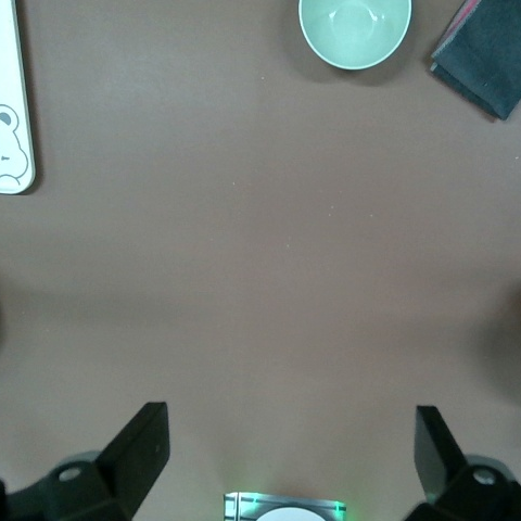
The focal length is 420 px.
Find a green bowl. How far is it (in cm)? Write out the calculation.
Pixel: (353, 33)
Opposite edges: (304, 34), (404, 34)
Size in the image = 404 − 304 = 100 px
Physical size ≈ 11.2 cm
Distance = focal length × physical size ÷ size in the image = 420 × 11.2 ÷ 100 = 47.0 cm
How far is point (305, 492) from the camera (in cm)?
66.5
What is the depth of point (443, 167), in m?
0.538
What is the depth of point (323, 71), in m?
0.514
